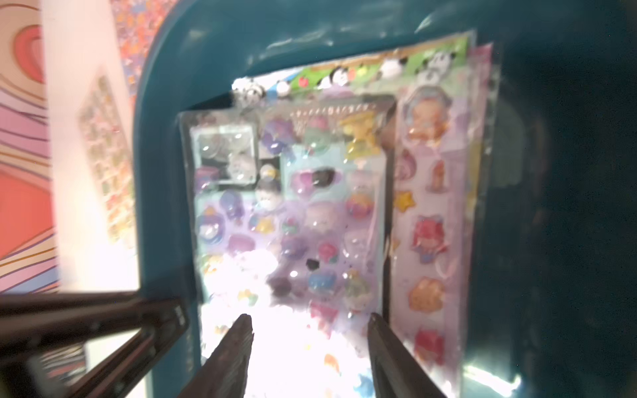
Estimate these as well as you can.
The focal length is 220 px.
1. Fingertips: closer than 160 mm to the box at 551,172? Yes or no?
Yes.
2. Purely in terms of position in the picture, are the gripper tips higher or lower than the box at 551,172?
Lower.
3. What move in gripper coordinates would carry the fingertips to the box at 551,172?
Right 87 mm, up 60 mm, forward 14 mm.
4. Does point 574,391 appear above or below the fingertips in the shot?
Below.
